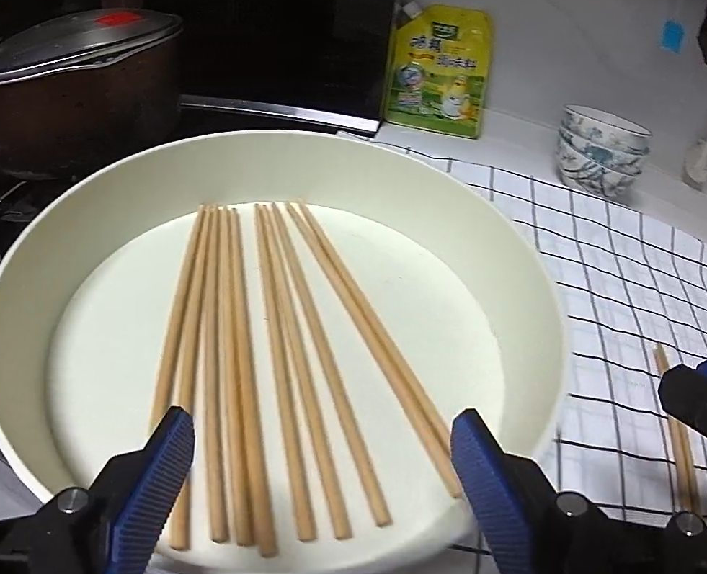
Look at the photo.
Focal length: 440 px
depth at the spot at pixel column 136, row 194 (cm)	27.0
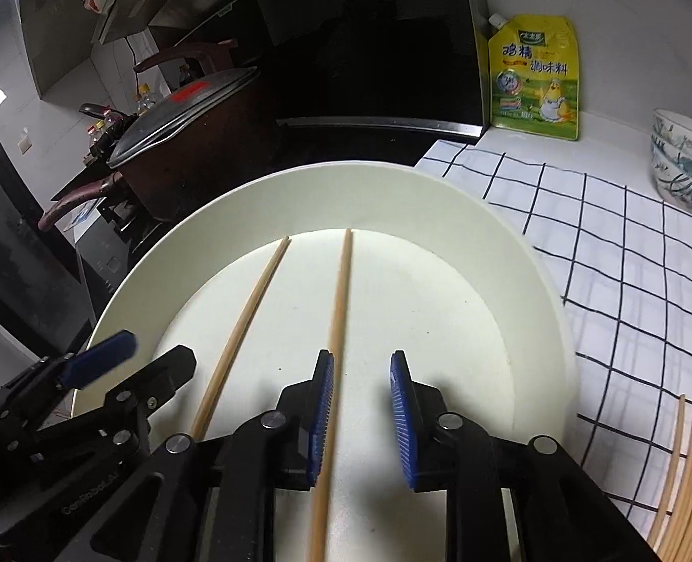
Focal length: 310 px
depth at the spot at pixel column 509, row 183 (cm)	26.1
